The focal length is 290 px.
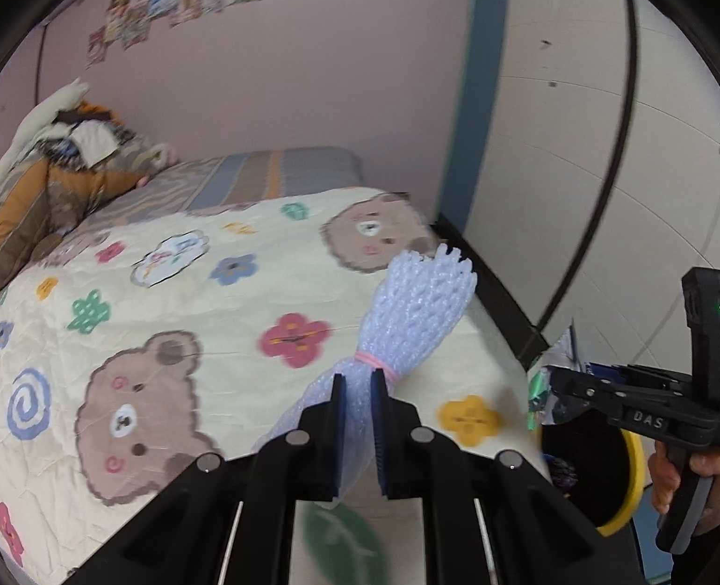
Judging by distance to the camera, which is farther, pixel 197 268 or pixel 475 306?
pixel 475 306

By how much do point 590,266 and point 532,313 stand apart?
1.154ft

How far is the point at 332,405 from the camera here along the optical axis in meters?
0.093

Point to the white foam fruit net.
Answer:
[416, 311]

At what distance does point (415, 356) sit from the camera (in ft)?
0.429

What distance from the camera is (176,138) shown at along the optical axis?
1.261m

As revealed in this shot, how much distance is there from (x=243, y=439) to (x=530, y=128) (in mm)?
1337

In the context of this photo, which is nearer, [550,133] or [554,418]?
[554,418]

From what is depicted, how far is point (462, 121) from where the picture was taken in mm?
1391

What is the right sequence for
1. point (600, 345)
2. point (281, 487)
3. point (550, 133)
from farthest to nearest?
point (550, 133)
point (600, 345)
point (281, 487)

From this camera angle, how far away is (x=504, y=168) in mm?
1122

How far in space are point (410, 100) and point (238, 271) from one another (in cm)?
153.9

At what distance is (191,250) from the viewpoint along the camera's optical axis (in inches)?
18.89

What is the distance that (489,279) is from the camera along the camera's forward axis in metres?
1.327

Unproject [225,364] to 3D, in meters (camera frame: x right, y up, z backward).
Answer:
(-0.150, -0.079, -0.287)

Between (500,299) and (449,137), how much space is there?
3.458 feet

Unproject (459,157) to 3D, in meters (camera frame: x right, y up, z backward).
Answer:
(0.584, 0.805, -1.495)

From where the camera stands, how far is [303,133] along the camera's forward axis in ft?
4.708
